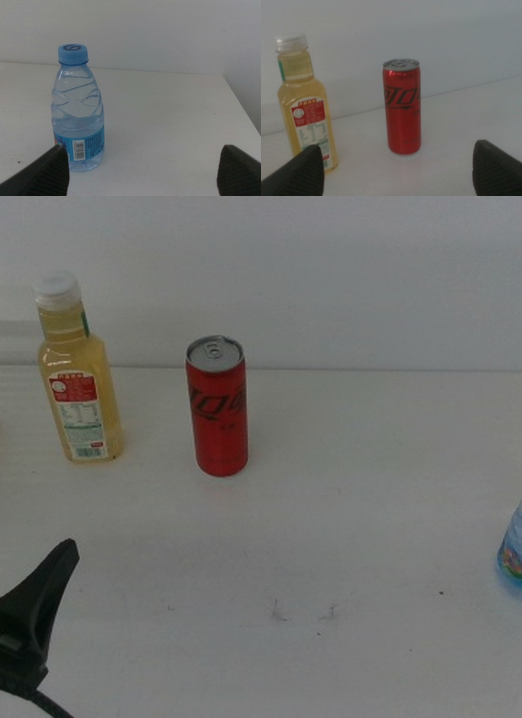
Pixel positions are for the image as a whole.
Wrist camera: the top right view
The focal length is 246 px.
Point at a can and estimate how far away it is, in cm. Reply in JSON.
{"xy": [402, 106], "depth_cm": 35.8}
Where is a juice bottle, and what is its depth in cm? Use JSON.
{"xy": [304, 103], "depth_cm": 31.8}
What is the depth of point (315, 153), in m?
0.11
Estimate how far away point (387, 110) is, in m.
0.38
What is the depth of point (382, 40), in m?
0.53
